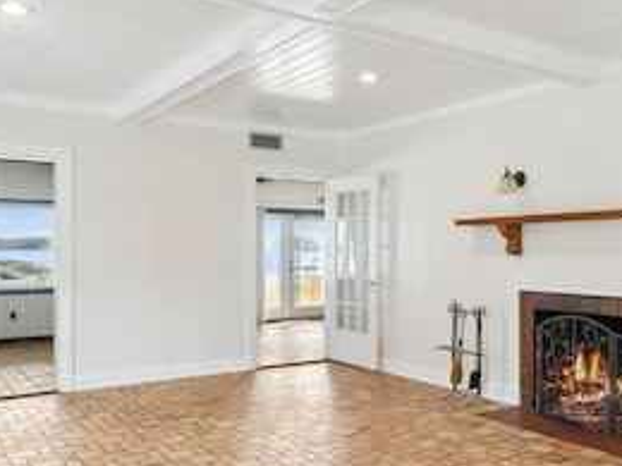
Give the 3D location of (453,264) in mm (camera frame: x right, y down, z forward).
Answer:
(1325, 288, 6159)

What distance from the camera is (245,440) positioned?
4.58 metres

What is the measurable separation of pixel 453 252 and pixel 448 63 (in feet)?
6.49

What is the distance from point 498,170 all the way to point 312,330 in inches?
222

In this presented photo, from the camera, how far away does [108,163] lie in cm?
668

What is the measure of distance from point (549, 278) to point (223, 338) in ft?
11.4

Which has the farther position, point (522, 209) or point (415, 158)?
point (415, 158)

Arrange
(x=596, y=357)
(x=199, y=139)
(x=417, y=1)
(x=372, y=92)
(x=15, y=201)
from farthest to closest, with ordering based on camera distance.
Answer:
(x=15, y=201) > (x=199, y=139) > (x=372, y=92) > (x=596, y=357) > (x=417, y=1)

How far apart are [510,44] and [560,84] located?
3.68ft

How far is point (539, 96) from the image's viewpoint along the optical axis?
5290 mm

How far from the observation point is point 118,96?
6264 millimetres

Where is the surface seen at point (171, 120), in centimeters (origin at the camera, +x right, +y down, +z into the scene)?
(-128, -106, 691)

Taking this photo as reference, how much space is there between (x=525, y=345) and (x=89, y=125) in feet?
14.1

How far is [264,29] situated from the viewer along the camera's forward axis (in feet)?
12.8

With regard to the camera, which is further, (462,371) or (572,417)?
(462,371)

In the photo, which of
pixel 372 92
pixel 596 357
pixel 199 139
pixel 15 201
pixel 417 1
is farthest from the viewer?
pixel 15 201

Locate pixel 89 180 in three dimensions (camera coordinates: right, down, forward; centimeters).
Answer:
(-193, -46, 660)

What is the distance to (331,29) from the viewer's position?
3.96 meters

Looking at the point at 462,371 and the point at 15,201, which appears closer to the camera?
the point at 462,371

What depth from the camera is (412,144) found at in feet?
22.1

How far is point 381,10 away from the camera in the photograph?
144 inches

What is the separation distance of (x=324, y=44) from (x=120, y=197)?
311 centimetres

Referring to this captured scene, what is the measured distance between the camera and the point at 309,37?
418cm
